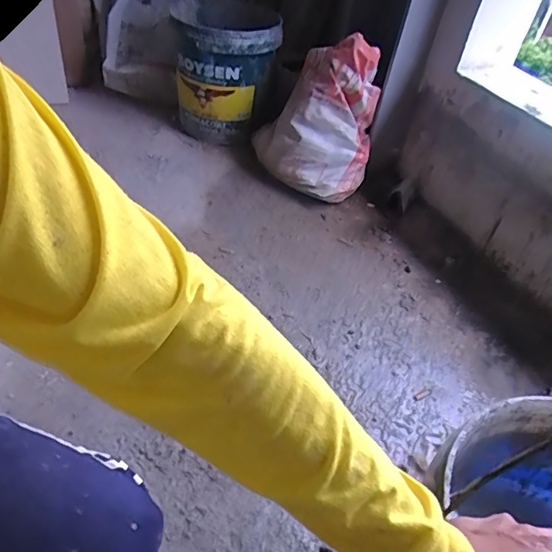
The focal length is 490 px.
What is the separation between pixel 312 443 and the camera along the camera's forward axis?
1.028 feet

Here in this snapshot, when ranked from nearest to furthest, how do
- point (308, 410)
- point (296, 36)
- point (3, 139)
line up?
1. point (3, 139)
2. point (308, 410)
3. point (296, 36)

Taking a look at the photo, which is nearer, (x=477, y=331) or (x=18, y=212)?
(x=18, y=212)

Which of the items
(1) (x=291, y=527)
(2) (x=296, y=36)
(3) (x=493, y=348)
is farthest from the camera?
(2) (x=296, y=36)

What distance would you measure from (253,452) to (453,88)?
970 millimetres

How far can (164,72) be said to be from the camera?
4.542ft

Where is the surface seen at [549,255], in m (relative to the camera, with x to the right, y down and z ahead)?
(0.594, -0.045, 1.071)

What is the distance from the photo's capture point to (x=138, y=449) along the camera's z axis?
737 mm

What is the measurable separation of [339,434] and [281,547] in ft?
1.426

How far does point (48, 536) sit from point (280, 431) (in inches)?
10.69

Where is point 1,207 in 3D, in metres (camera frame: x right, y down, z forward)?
(-0.128, -0.032, 0.229)

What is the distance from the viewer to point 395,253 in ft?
3.788

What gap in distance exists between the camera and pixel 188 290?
0.284 metres

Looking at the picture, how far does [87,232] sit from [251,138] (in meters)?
1.155

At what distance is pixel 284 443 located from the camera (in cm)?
31.1

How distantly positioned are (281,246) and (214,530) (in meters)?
0.604

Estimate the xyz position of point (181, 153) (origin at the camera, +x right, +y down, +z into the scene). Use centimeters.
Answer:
(-25.5, -33.3, 133.5)

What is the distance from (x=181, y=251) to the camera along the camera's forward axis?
0.294 metres

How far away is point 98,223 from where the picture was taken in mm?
256

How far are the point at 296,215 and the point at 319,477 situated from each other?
3.050 feet

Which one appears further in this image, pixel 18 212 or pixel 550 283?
pixel 550 283

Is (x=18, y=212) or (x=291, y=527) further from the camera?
(x=291, y=527)

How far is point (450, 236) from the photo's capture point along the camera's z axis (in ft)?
3.842
